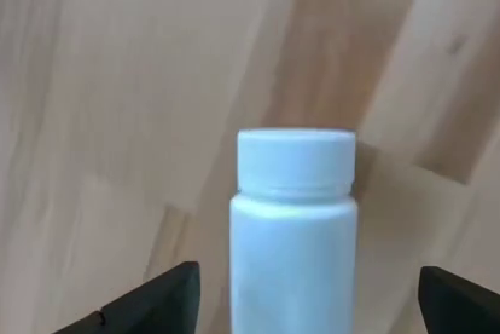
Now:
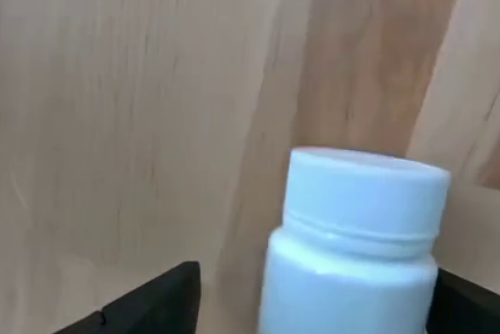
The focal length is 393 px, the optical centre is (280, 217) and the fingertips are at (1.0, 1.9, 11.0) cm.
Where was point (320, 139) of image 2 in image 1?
[289, 122]
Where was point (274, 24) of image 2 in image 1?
[264, 17]
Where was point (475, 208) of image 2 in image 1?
[411, 185]
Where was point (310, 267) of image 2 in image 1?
[261, 214]
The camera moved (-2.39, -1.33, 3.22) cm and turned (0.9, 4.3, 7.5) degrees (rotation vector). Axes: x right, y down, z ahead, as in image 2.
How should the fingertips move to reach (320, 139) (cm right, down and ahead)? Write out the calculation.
In image 1: (289, 122)
Lens distortion: small
Without the rotation = (289, 122) rotated by (-0.9, -4.3, -7.5) degrees = (248, 130)
Shift in x = 248 - 320 = -72 px
Pixels from centre = 248 - 280 = -32 px
Depth = (focal length * move right - pixels from centre * move ahead) / shift = (393 * (-2.39) - (-32) * 3.22) / (-72) = (-939.27 - (-103.04)) / (-72) = -836.23 / (-72) = 11.6 cm
Right of the camera = (x - centre x) * depth / focal length = (320 - 280) * 11.6 / 393 = 1.2 cm
Down from the camera = (y - centre y) * depth / focal length = (139 - 217) * 11.6 / 393 = -2.3 cm
Offset = (right, down, depth) - fingertips = (1.2, -2.3, 11.6) - (1.0, 1.9, 11.0) = (0.2, -4.2, 0.6) cm
Between the fingers? no
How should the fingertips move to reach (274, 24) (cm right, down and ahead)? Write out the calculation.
In image 1: (264, 17)
Lens distortion: small
Without the rotation = (264, 17) rotated by (-0.9, -4.3, -7.5) degrees = (209, 29)
Shift in x = 209 - 274 = -65 px
Pixels from centre = 209 - 280 = -71 px
Depth = (focal length * move right - pixels from centre * move ahead) / shift = (393 * (-2.39) - (-71) * 3.22) / (-65) = (-939.27 - (-228.62)) / (-65) = -710.65 / (-65) = 10.9 cm
Right of the camera = (x - centre x) * depth / focal length = (274 - 280) * 10.9 / 393 = -0.2 cm
Down from the camera = (y - centre y) * depth / focal length = (24 - 217) * 10.9 / 393 = -5.4 cm
Offset = (right, down, depth) - fingertips = (-0.2, -5.4, 10.9) - (1.0, 1.9, 11.0) = (-1.2, -7.3, -0.1) cm
Between the fingers? no
